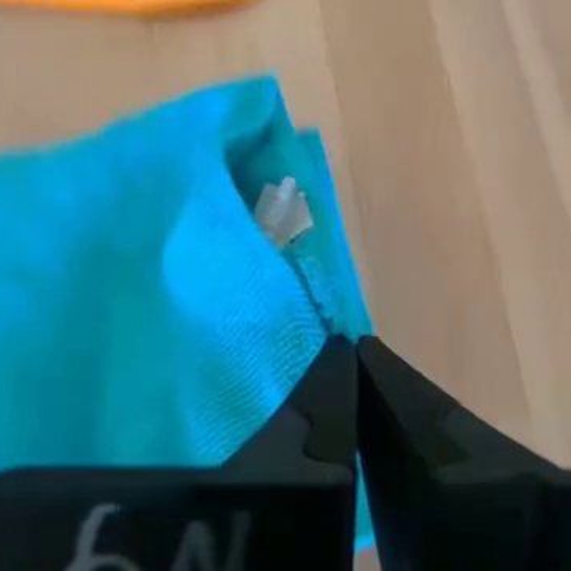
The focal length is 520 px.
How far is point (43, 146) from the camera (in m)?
0.201
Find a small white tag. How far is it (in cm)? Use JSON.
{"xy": [281, 205], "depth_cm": 14.8}
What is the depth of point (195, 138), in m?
0.171
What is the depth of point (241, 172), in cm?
16.1
